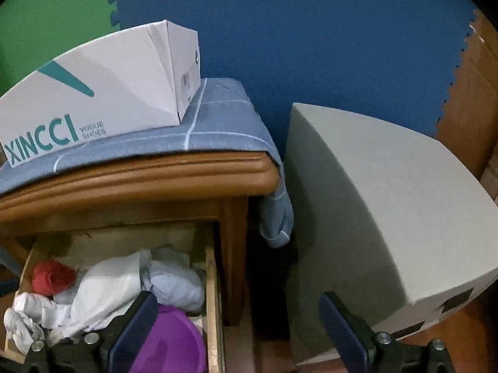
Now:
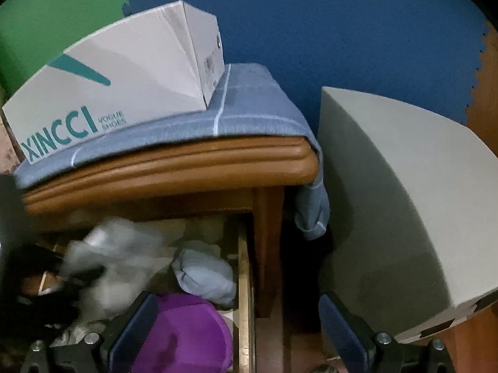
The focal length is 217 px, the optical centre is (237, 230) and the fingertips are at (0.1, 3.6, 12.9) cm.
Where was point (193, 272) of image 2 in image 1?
[162, 282]
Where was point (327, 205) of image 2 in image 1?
[291, 215]
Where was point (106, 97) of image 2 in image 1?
[88, 107]
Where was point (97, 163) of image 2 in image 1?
[77, 170]
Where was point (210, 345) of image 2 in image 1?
[184, 350]
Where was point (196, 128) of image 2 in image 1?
[169, 143]
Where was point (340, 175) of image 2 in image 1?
[304, 187]
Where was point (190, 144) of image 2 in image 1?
[163, 157]
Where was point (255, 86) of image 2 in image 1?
[227, 102]
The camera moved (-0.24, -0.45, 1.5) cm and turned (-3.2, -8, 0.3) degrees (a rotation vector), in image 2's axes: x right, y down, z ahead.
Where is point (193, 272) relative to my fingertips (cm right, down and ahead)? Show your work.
Same point in image 1: (162, 282)
Lens distortion: small
With the camera's turn undone = (162, 282) rotated by (3.2, 8, -0.3) degrees = (195, 268)
Parallax in y = 268 - 272 = -4 px, too small to triangulate
Depth by eye ≈ 23.3 cm
Right of the camera ≈ -4.8 cm
Down from the camera ≈ 4.7 cm
Offset = (right, down, depth) - fingertips = (-4.8, 4.7, 23.3) - (0.1, 3.6, 12.9) = (-4.9, 1.1, 10.4) cm
Between the fingers? no
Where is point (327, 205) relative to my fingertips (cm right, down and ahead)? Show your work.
Same point in image 1: (291, 215)
Lens distortion: small
With the camera's turn undone = (291, 215) rotated by (3.2, 8, -0.3) degrees = (325, 201)
Parallax in y = 201 - 205 = -4 px, too small to triangulate
Depth by eye ≈ 26.5 cm
Right of the camera ≈ 11.8 cm
Down from the camera ≈ -3.3 cm
Offset = (right, down, depth) - fingertips = (11.8, -3.3, 26.5) - (0.1, 3.6, 12.9) = (11.7, -6.9, 13.6) cm
Between the fingers? no
